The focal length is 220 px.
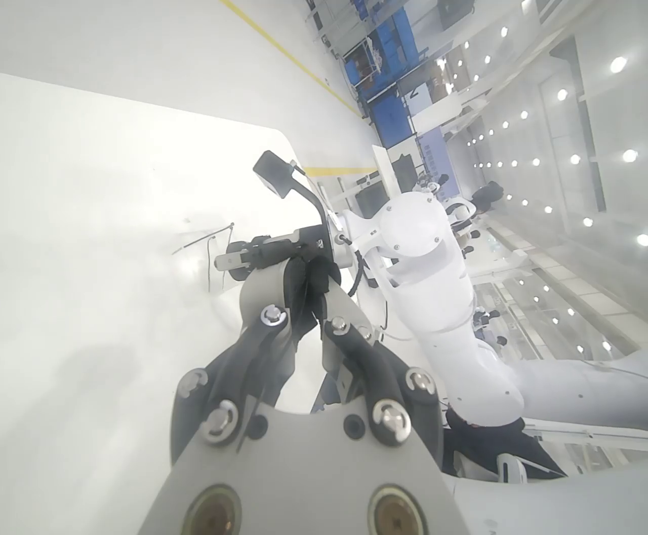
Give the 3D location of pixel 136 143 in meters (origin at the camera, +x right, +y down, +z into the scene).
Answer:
(-0.244, -0.171, 0.314)

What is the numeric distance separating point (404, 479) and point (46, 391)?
286mm

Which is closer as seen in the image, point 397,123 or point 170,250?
point 170,250

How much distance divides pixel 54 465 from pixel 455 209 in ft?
8.457

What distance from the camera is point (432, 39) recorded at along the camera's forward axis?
4124 mm

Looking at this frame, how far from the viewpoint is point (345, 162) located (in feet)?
11.144

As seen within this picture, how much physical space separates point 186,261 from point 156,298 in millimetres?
66

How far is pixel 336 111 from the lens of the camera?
3745 mm

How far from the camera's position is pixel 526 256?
5.146 m

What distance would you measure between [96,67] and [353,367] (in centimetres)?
153.0

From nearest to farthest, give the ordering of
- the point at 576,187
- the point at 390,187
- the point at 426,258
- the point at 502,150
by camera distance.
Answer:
1. the point at 426,258
2. the point at 390,187
3. the point at 576,187
4. the point at 502,150

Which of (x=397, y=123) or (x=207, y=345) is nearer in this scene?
(x=207, y=345)

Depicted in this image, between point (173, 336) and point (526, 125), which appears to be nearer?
point (173, 336)

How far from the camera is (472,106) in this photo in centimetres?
508.4

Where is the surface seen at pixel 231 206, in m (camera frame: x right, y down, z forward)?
(-0.153, -0.112, 0.427)

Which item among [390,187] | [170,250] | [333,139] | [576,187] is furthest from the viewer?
[576,187]

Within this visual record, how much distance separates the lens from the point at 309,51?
3400 millimetres

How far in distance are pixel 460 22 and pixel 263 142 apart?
19.037 ft

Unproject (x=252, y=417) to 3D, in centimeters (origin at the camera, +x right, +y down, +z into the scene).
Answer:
(-1.6, 4.2, 6.2)

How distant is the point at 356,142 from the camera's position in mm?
4182

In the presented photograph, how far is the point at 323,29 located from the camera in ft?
12.688

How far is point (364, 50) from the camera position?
429.1 cm

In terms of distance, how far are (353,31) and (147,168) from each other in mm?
5519
